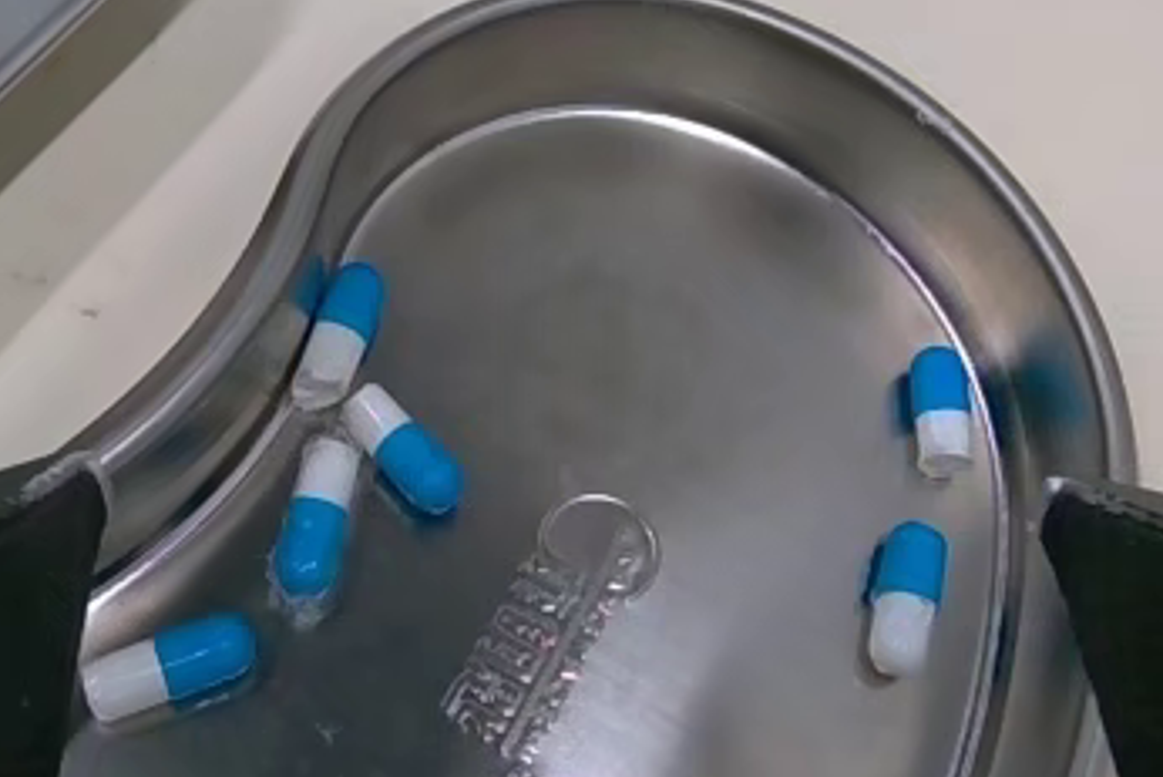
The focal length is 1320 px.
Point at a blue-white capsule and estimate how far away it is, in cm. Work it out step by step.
Position in the image: (915, 553)
Opposite edges: (886, 672), (921, 522)
Apparent size = sqrt((921 - 886)^2 + (672 - 522)^2) = 154 px
True size ≈ 2.0 cm
Depth = focal length * true size / apparent size = 1320 * 2.0 / 154 = 17.1 cm
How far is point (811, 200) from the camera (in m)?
0.197
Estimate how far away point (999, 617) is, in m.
0.170
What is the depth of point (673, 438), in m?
0.181
